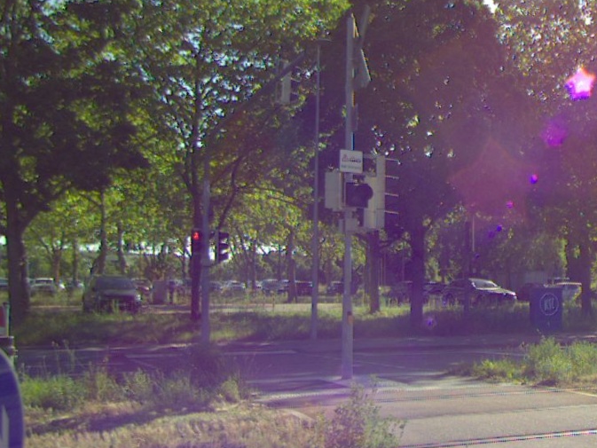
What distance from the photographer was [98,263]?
53.7 meters

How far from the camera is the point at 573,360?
13506 mm

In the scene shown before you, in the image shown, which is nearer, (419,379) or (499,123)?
(419,379)

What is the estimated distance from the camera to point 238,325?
92.6 ft

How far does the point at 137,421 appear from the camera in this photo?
9038 millimetres

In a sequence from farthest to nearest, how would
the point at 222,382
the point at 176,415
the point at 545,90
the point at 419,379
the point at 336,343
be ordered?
the point at 545,90 → the point at 336,343 → the point at 419,379 → the point at 222,382 → the point at 176,415

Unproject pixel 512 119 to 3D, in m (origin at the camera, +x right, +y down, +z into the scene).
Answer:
(7.06, -3.35, 28.32)

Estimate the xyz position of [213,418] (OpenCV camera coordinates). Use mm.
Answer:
(-830, 1883, 9025)

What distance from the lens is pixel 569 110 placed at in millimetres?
31741

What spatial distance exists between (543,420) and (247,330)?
18126 mm

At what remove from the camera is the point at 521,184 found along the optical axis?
2892 cm

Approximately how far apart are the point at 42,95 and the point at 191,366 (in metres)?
13.0

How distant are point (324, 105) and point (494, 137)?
553 cm

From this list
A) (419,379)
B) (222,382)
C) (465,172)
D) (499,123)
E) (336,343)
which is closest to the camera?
(222,382)

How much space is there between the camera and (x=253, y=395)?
11289 millimetres

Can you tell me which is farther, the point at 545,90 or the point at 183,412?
the point at 545,90

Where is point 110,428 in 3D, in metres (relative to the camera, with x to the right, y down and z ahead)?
(-1.75, 1.88, 8.73)

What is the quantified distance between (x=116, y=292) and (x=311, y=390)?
2740cm

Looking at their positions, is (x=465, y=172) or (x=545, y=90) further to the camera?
(x=545, y=90)

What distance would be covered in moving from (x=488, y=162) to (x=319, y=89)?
6.50 m

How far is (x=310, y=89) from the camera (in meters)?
32.2

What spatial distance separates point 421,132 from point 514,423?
18.4m

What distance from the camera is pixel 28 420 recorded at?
9.47m
